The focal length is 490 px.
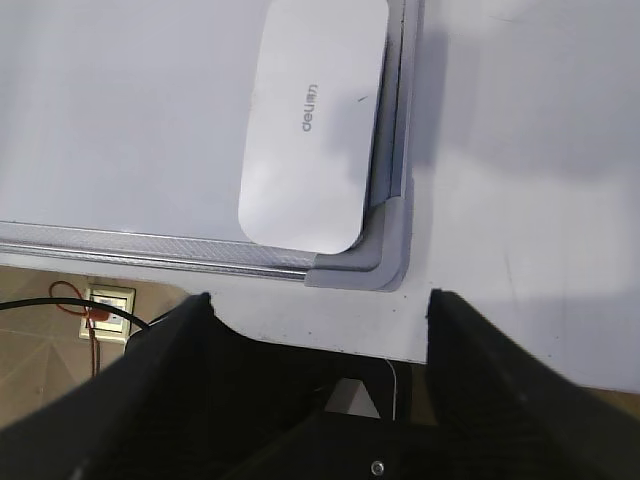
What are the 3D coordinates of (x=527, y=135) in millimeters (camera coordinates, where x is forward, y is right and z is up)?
(255, 106, 45)

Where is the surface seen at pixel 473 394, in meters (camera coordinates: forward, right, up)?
(0.092, 0.028, -0.032)

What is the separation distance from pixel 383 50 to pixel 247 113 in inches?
3.32

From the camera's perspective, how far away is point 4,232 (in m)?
0.292

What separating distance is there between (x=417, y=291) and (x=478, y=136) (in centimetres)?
8.8

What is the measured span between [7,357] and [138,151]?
1.106m

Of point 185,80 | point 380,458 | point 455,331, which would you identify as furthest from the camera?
point 185,80

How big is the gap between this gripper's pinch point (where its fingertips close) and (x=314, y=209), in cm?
11.3

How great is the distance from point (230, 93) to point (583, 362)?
23.0 centimetres

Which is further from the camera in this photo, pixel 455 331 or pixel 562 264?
pixel 562 264

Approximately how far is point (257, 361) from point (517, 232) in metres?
0.161

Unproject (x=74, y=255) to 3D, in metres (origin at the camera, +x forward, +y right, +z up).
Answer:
(0.280, -0.140, -0.019)

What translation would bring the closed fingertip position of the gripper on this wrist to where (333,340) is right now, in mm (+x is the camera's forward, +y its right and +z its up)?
(142, 7, -38)

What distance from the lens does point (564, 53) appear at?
0.255m

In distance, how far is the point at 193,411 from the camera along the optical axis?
0.340 ft

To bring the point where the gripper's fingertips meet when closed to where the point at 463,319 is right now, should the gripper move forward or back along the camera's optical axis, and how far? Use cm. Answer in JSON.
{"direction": "back", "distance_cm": 2.0}

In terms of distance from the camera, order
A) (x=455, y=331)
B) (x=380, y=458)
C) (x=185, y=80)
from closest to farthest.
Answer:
(x=455, y=331) < (x=380, y=458) < (x=185, y=80)

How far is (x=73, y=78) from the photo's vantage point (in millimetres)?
301

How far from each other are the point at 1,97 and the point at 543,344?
0.346m

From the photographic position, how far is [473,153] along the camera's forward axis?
260 millimetres

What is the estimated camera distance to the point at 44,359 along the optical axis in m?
1.115

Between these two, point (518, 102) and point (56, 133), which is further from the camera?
point (56, 133)

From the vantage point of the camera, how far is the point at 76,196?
0.289 m

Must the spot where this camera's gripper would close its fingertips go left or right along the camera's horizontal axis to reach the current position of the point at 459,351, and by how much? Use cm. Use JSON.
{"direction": "right", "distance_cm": 2.8}

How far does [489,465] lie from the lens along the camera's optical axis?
0.084 meters

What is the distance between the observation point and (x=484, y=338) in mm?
94

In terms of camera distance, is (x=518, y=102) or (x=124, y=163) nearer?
(x=518, y=102)
